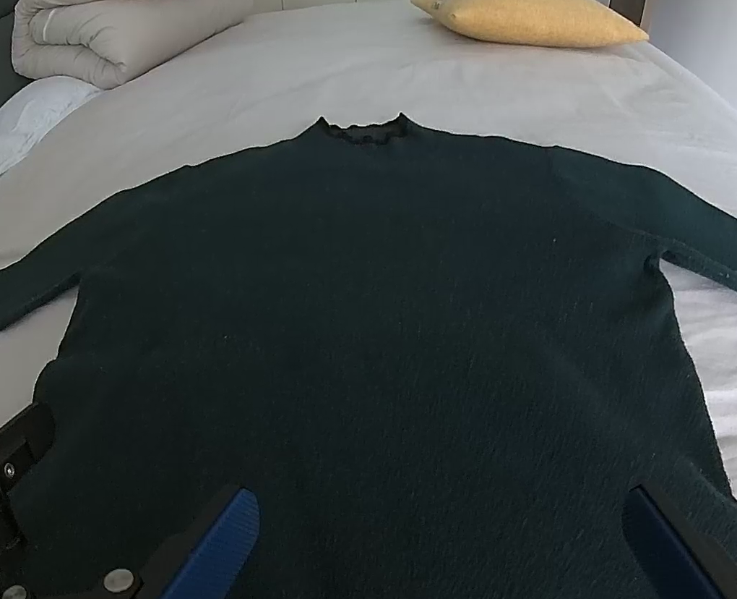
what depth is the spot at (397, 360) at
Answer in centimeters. Approx. 25.6 cm
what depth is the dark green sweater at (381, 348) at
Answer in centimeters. Approx. 26.4 cm
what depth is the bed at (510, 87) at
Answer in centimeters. Approx. 57.5 cm
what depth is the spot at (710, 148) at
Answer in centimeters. Approx. 44.5 cm
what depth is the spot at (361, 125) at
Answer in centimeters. Approx. 50.5 cm
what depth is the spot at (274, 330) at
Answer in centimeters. Approx. 28.1 cm
